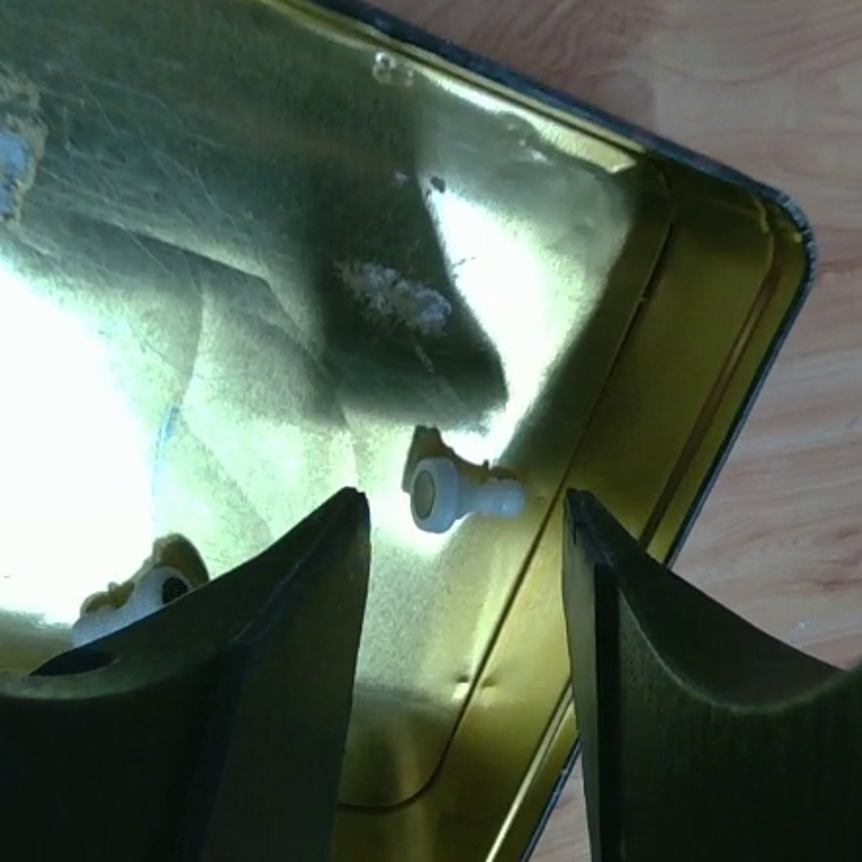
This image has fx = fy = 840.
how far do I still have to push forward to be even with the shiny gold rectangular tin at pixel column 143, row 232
Roughly 3.9 cm.
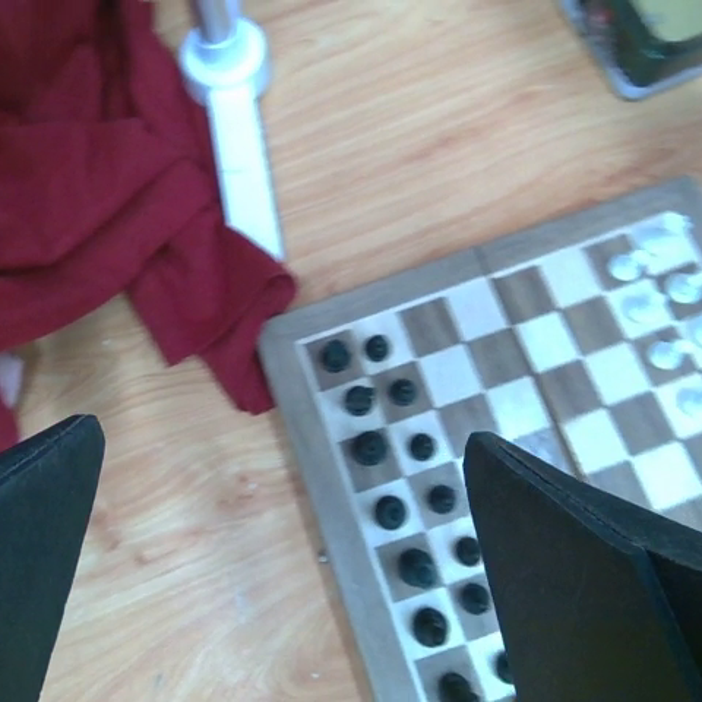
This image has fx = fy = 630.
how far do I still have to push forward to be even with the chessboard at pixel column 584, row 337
Roughly 16.5 cm.
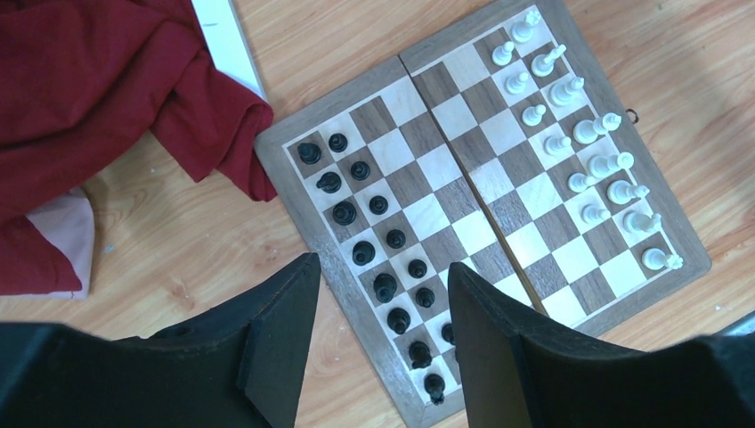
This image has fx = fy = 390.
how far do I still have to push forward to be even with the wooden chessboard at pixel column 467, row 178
Roughly 15.1 cm.
